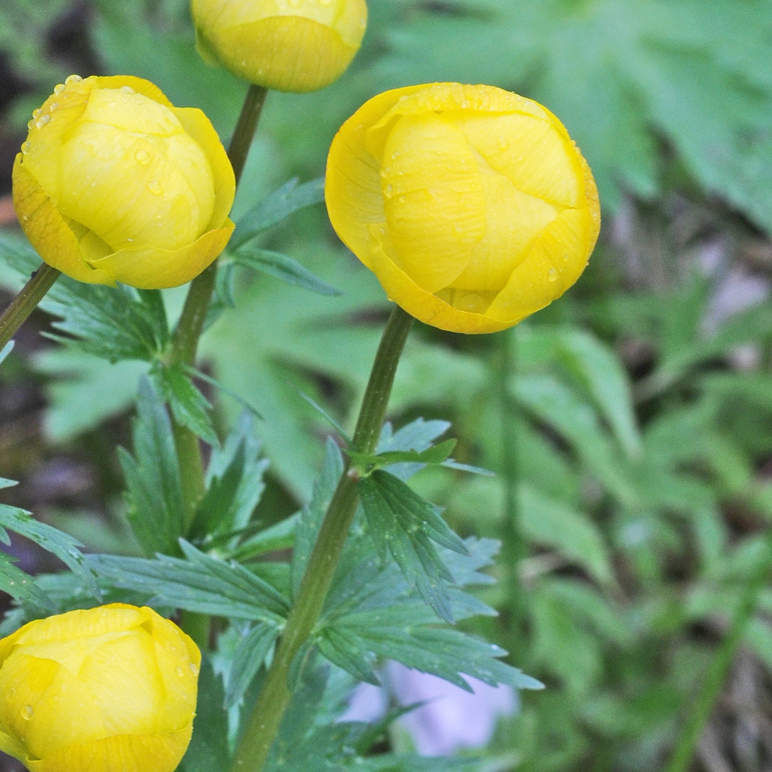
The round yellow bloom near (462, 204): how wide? 1.3 inches
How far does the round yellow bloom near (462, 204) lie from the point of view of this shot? 12.8 inches
